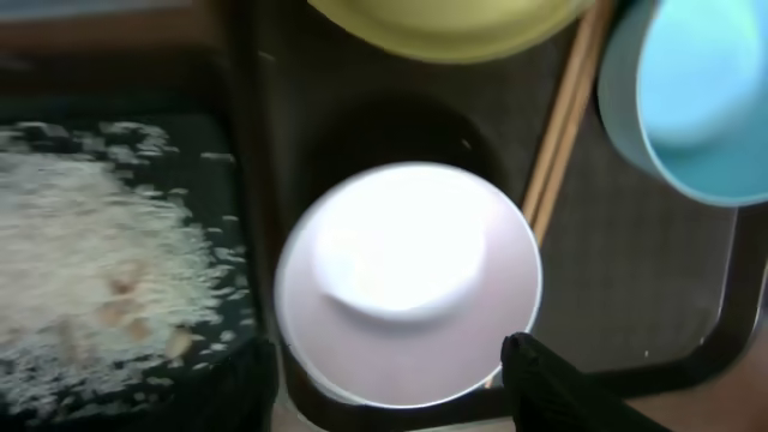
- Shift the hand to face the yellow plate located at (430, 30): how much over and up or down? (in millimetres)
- You'd go 22 mm to the right and 70 mm up.
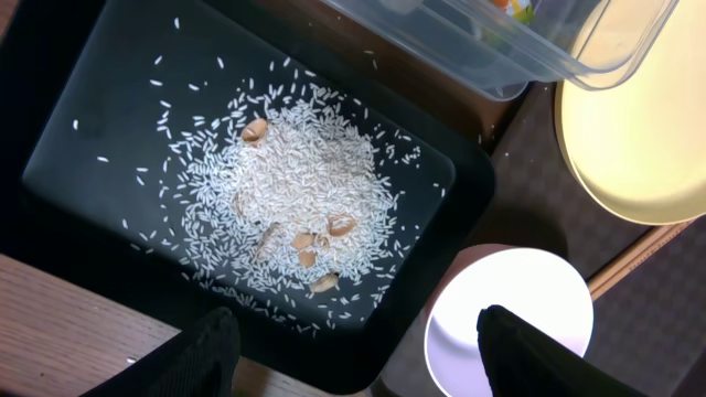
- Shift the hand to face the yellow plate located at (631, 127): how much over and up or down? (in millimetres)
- You'd go 210 mm to the right and 3 mm up.
